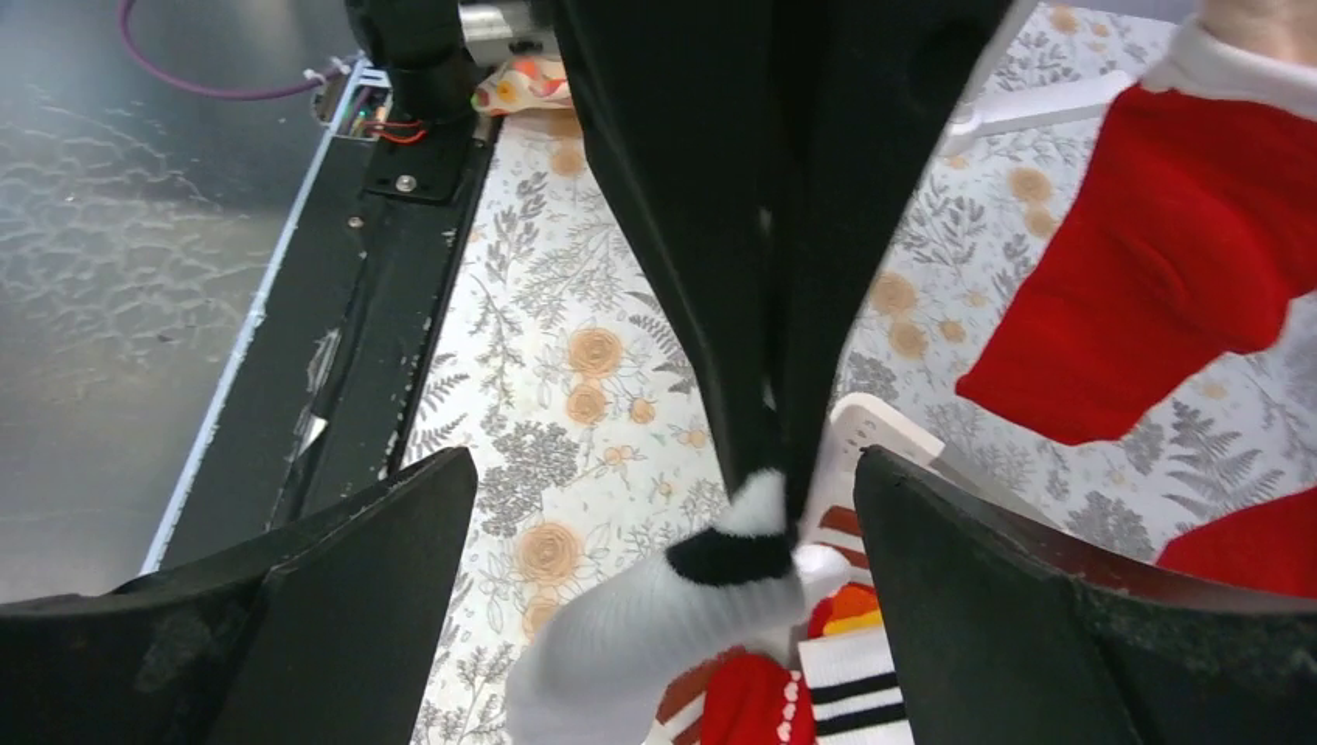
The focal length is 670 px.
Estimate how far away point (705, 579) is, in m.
0.11
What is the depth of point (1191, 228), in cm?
19.9
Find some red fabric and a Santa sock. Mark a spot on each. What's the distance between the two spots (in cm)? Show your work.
Red fabric: at (747, 705), depth ≈ 38.3 cm
Santa sock: at (729, 585), depth ≈ 11.0 cm
Difference across the image ≈ 15.7 cm
Depth difference = 38.3 − 11.0 = 27.3 cm
Total distance = √(difference across the image² + depth difference²) = √(15.7² + 27.3²) = 31.5 cm
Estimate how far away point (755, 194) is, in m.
0.07
